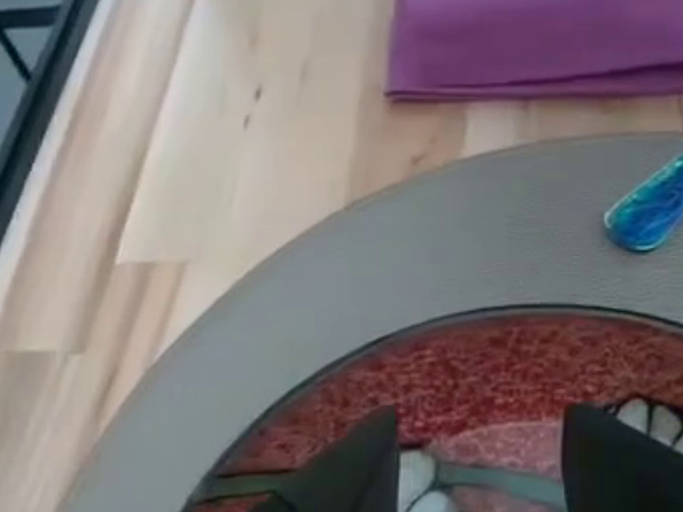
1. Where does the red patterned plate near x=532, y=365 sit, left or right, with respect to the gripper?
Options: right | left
right
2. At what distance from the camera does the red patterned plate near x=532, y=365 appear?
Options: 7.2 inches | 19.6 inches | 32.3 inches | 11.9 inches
7.2 inches
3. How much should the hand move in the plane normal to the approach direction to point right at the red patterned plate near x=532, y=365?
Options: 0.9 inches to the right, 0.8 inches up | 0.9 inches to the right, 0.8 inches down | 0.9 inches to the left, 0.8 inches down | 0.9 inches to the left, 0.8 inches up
0.9 inches to the right, 0.8 inches down
